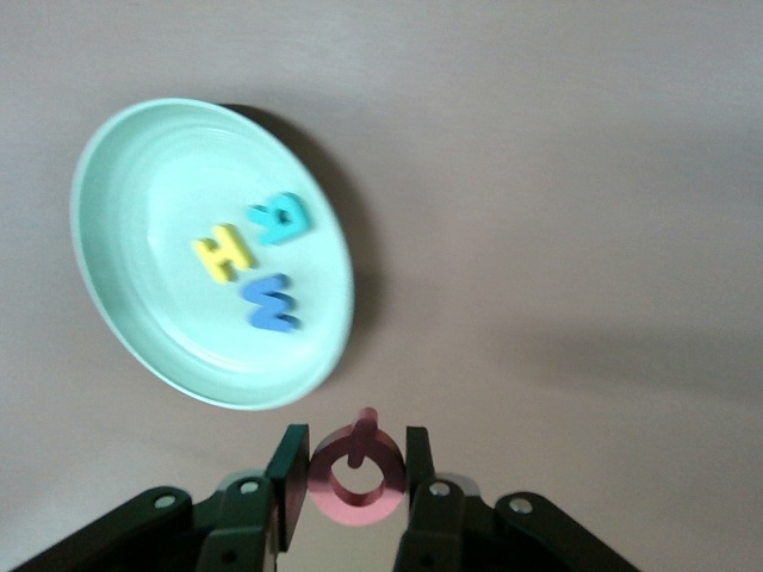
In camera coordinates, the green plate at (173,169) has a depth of 0.291m.
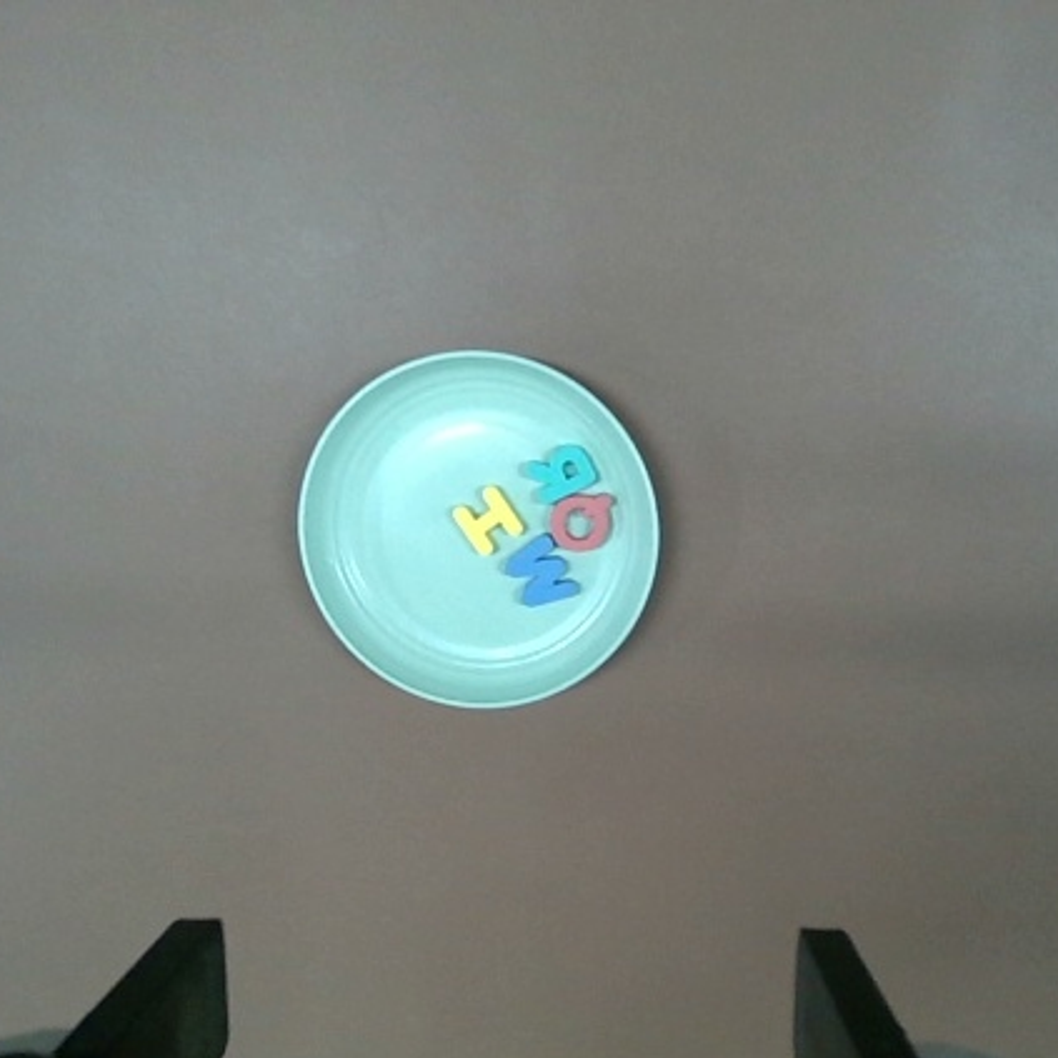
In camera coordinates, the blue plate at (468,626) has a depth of 0.569m.
